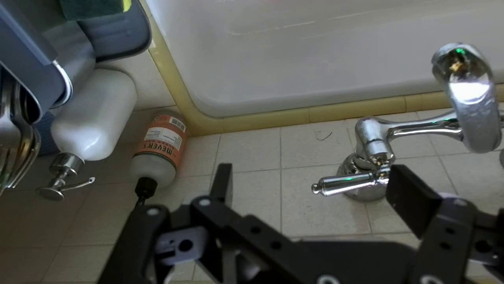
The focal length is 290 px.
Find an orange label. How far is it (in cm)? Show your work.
Position in the image: (163, 143)
Endpoints: (146, 133), (184, 146)
Size in the image = sqrt((184 - 146)^2 + (146 - 133)^2) = 40 px
Actual size ≈ 6.1 cm
Distance from the camera = focal length * actual size / size in the image = 290 * 6.1 / 40 = 44.2 cm
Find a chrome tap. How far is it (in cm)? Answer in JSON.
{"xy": [471, 123], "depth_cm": 22.1}
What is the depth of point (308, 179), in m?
0.414
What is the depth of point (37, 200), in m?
0.497
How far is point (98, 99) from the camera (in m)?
0.384
